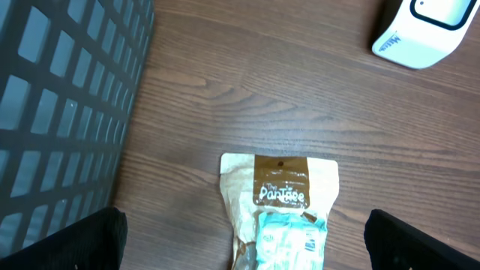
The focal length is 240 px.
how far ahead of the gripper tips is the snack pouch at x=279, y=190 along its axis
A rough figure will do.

166 mm

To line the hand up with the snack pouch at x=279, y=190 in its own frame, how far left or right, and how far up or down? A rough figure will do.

right 47 mm and down 118 mm

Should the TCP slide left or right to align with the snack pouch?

right

